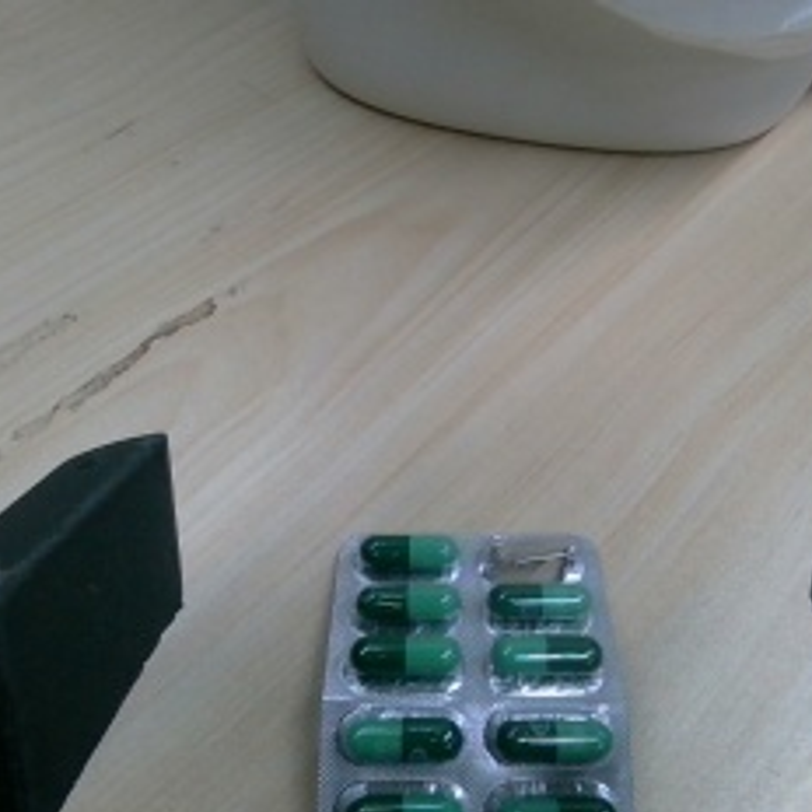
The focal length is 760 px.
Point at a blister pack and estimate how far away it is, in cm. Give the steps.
Pixel: (474, 743)
Opposite edges: (323, 687), (621, 687)
Span in pixels = 621 - 323 = 298 px
True span ~ 5.8 cm
Depth = focal length * true span / span in pixels = 760 * 5.8 / 298 = 14.8 cm
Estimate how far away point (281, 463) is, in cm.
18.2
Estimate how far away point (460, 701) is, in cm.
14.5
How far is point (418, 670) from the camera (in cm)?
14.6
